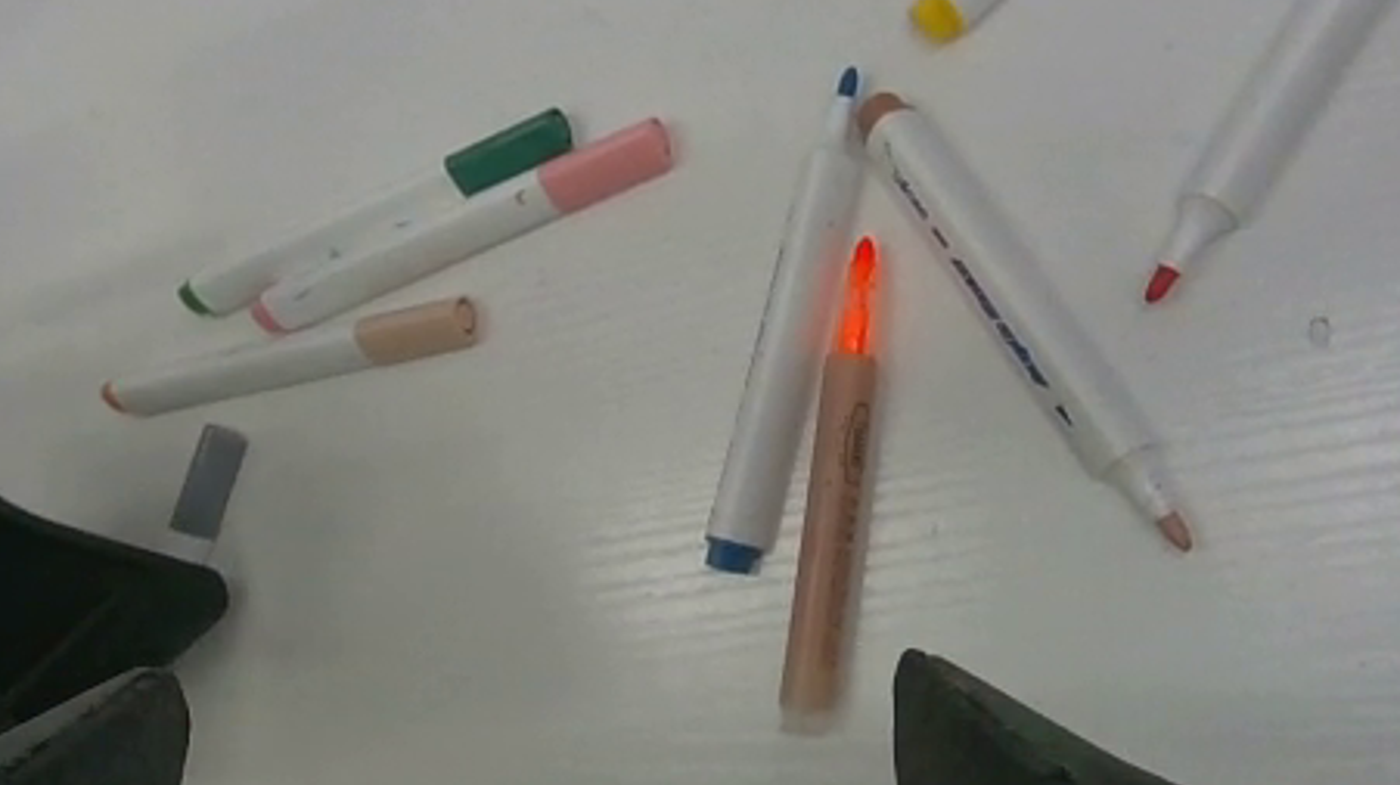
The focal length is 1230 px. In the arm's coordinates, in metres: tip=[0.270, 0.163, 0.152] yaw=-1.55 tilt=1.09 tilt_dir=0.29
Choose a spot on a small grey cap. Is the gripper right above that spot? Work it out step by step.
Small grey cap: pixel (221, 448)
Where the gripper would land: (831, 703)
Error right in the image ≈ -0.166 m
Error up in the image ≈ 0.072 m
Image right, in the arm's axes = (cos(yaw), sin(yaw)) = (cos(-1.55), sin(-1.55)) = (0.021, -1.000)
Image up, in the arm's axes = (-sin(yaw), cos(yaw)) = (1.000, 0.021)
Move = error right × image right + error up × image up = -0.166 × (0.021, -1.000) + 0.072 × (1.000, 0.021) = (0.069, 0.168) m
Target = tip + move = (0.270, 0.163) + (0.069, 0.168) = (0.339, 0.331) m
Distance to move = √(0.069² + 0.168²) = 0.182 m
Lined up (within 0.02 m)? 0.182 ≥ 0.02, so no
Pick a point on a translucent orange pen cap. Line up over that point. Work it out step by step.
Translucent orange pen cap: pixel (858, 324)
Where the gripper would land: (831, 703)
Error right in the image ≈ 0.012 m
Error up in the image ≈ 0.079 m
Image right, in the arm's axes = (cos(yaw), sin(yaw)) = (cos(-1.55), sin(-1.55)) = (0.021, -1.000)
Image up, in the arm's axes = (-sin(yaw), cos(yaw)) = (1.000, 0.021)
Move = error right × image right + error up × image up = 0.012 × (0.021, -1.000) + 0.079 × (1.000, 0.021) = (0.079, -0.010) m
Target = tip + move = (0.270, 0.163) + (0.079, -0.010) = (0.349, 0.153) m
Distance to move = √(0.079² + (-0.010)²) = 0.080 m
Lined up already (within 0.02 m)? 0.080 ≥ 0.02, so no
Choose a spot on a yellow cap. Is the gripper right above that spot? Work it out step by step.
Yellow cap: pixel (939, 17)
Where the gripper would land: (831, 703)
Error right in the image ≈ 0.033 m
Error up in the image ≈ 0.140 m
Image right, in the arm's axes = (cos(yaw), sin(yaw)) = (cos(-1.55), sin(-1.55)) = (0.021, -1.000)
Image up, in the arm's axes = (-sin(yaw), cos(yaw)) = (1.000, 0.021)
Move = error right × image right + error up × image up = 0.033 × (0.021, -1.000) + 0.140 × (1.000, 0.021) = (0.141, -0.030) m
Target = tip + move = (0.270, 0.163) + (0.141, -0.030) = (0.411, 0.133) m
Distance to move = √(0.141² + (-0.030)²) = 0.144 m
Lined up (within 0.02 m)? 0.144 ≥ 0.02, so no
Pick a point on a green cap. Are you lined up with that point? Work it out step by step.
Green cap: pixel (532, 141)
Where the gripper would land: (831, 703)
Error right in the image ≈ -0.063 m
Error up in the image ≈ 0.134 m
Image right, in the arm's axes = (cos(yaw), sin(yaw)) = (cos(-1.55), sin(-1.55)) = (0.021, -1.000)
Image up, in the arm's axes = (-sin(yaw), cos(yaw)) = (1.000, 0.021)
Move = error right × image right + error up × image up = -0.063 × (0.021, -1.000) + 0.134 × (1.000, 0.021) = (0.133, 0.066) m
Target = tip + move = (0.270, 0.163) + (0.133, 0.066) = (0.403, 0.229) m
Distance to move = √(0.133² + 0.066²) = 0.148 m
Lined up (within 0.02 m)? 0.148 ≥ 0.02, so no
